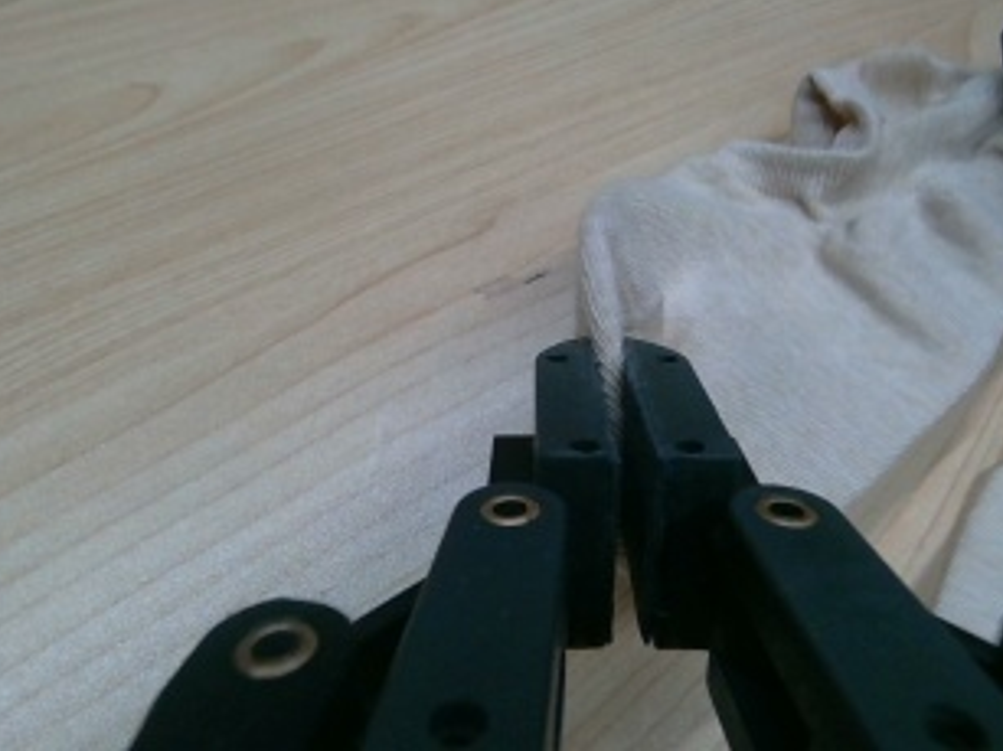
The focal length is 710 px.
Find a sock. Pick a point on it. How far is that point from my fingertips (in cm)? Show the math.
Where the fingertips would meet: pixel (596, 406), depth ≈ 11.4 cm
Sock: pixel (828, 256), depth ≈ 16.9 cm
Forward = object depth − fingertip depth = 16.9 − 11.4 = 5.5 cm
Right of the fingertips ≈ 6.0 cm
Down from the fingertips ≈ -3.2 cm
Distance = √(forward² + right² + down²) = √(5.5² + 6.0² + (-3.2)²) = 8.7 cm
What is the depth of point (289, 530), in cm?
12.8
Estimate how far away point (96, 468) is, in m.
0.130
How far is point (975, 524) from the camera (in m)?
0.142
